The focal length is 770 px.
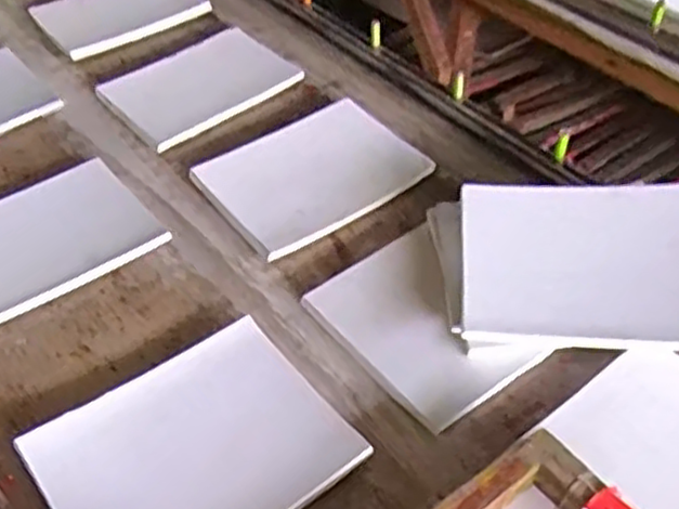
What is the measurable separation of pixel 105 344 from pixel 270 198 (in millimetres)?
279

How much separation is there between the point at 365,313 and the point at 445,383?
0.115 m

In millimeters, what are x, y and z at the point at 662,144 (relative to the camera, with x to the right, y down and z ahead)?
(656, -224, 1584)

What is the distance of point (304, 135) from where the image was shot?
3.520 ft

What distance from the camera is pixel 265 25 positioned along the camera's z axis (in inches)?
48.77

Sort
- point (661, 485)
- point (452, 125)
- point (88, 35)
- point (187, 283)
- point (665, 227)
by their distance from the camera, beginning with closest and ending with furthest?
point (661, 485), point (665, 227), point (187, 283), point (452, 125), point (88, 35)

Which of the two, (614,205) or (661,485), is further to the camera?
(614,205)

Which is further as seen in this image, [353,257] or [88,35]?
[88,35]

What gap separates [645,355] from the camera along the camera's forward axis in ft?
2.530

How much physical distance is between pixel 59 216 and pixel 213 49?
0.407m

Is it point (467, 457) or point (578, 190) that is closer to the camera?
point (467, 457)

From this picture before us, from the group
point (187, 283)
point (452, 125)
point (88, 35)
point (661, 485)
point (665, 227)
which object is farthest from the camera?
point (88, 35)

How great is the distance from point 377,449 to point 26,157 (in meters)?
0.666

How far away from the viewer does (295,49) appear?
121.8cm

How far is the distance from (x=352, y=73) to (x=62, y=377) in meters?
0.649

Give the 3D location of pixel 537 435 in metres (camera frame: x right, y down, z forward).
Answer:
(0.179, 0.164, 0.700)

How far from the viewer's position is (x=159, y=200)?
3.195 feet

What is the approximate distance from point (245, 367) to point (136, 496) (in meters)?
0.160

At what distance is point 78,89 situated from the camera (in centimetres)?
113.8

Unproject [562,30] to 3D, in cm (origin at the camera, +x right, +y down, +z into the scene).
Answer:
(41.6, -41.7, 144.7)

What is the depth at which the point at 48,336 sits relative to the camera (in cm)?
84.4

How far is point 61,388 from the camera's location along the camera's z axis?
31.82 inches

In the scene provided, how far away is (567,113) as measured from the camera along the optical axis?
1692 mm
